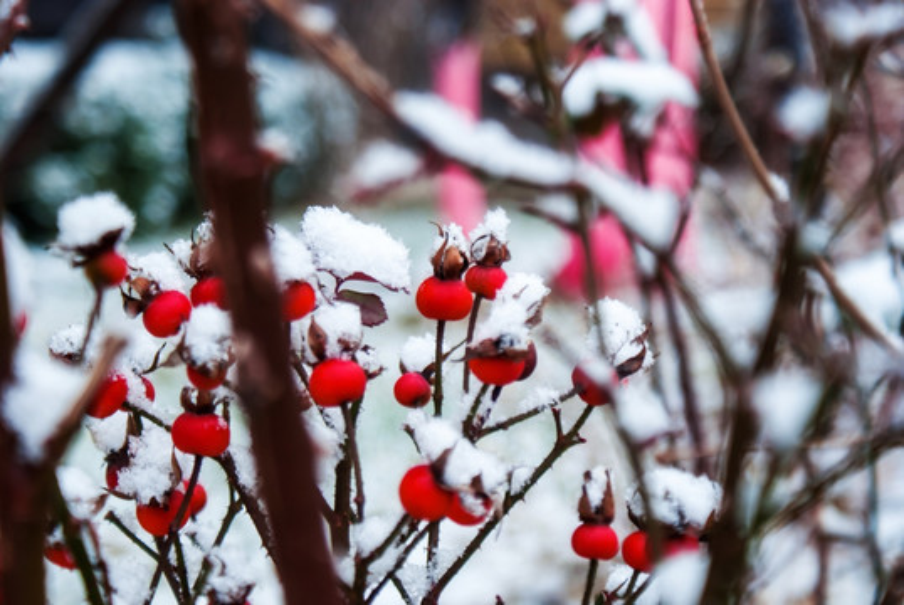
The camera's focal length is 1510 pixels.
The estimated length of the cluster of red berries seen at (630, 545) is 28 mm.
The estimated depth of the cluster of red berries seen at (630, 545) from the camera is 336 mm.
